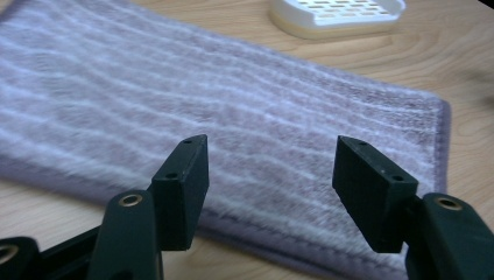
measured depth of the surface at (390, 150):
7.0 inches.
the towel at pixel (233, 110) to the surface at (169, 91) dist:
1.7 inches.
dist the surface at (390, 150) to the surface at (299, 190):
3.2 inches.
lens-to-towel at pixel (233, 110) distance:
6.6 inches.
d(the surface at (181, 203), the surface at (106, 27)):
7.3 inches.
